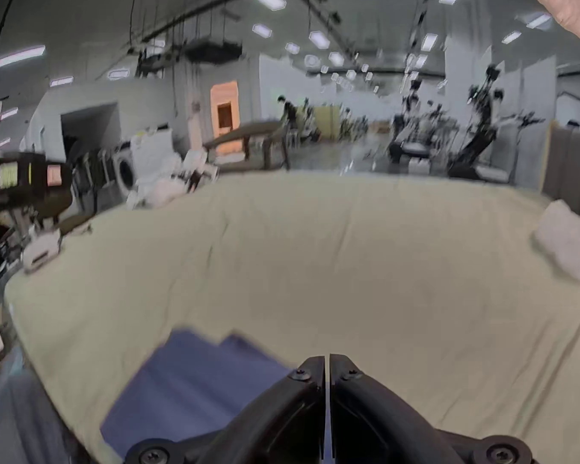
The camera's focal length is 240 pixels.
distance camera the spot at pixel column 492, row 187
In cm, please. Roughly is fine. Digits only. 78
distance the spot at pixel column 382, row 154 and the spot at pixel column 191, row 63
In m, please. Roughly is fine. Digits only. 6.55
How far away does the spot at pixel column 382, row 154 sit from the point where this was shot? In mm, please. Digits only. 4585
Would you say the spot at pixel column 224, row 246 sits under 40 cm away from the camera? No
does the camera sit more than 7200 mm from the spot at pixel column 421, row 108 No
